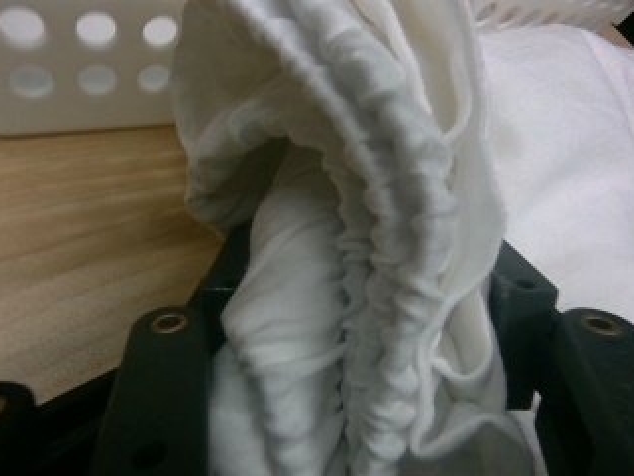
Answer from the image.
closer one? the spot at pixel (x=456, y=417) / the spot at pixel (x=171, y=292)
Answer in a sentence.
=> Depth-wise, of the spot at pixel (x=456, y=417) and the spot at pixel (x=171, y=292), the nearer is the spot at pixel (x=456, y=417).
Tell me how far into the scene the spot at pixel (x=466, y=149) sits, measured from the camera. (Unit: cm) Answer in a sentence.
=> Along the camera's viewing axis, the spot at pixel (x=466, y=149) is 7 centimetres out.
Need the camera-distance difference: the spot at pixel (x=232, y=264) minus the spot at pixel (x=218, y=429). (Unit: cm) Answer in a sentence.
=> The distance from the camera to the spot at pixel (x=232, y=264) exceeds that to the spot at pixel (x=218, y=429) by 2 centimetres.
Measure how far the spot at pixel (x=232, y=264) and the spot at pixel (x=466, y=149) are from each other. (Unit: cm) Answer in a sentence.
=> The direct distance between the spot at pixel (x=232, y=264) and the spot at pixel (x=466, y=149) works out to 5 centimetres.
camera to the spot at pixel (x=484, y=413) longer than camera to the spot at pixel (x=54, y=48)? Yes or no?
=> no
